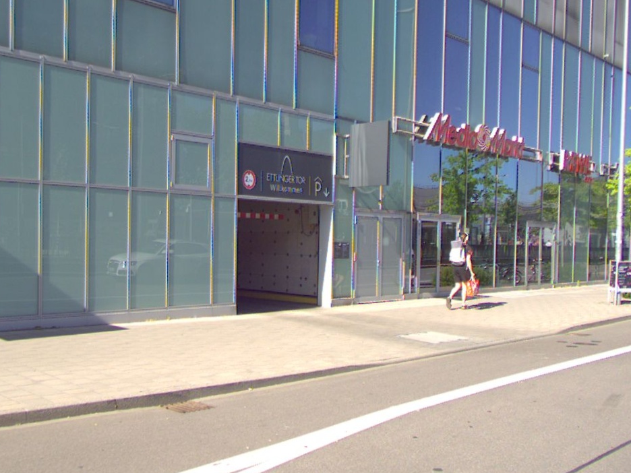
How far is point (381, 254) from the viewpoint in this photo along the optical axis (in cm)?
1854

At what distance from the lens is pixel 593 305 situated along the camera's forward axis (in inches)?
777

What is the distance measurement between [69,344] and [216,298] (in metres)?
4.89

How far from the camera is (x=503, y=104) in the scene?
23.5 metres

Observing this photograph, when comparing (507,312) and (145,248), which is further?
(507,312)

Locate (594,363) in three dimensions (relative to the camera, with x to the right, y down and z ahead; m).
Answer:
(4.03, 1.81, 10.60)

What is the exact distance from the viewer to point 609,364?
10523mm

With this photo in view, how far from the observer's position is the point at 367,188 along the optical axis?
18066mm

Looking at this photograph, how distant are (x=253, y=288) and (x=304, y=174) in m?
4.85

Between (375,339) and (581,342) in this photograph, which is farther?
(581,342)

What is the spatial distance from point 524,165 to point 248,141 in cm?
1315

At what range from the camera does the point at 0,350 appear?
344 inches

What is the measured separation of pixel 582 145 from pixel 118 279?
21.8 meters

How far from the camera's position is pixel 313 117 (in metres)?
16.4

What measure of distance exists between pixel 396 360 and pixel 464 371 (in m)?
1.26

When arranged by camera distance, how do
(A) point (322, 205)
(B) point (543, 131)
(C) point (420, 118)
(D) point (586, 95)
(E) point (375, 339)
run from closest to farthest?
(E) point (375, 339) < (A) point (322, 205) < (C) point (420, 118) < (B) point (543, 131) < (D) point (586, 95)

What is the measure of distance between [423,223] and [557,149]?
9044 mm

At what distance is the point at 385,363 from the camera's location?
10.3m

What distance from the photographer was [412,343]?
11.9m

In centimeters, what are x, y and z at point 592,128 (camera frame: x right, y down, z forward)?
(1097, -418, 2929)

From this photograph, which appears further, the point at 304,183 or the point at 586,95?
the point at 586,95

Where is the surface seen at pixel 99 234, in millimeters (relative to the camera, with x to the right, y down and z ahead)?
(-3990, -33, 11919)

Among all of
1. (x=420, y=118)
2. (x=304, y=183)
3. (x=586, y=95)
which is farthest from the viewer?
(x=586, y=95)
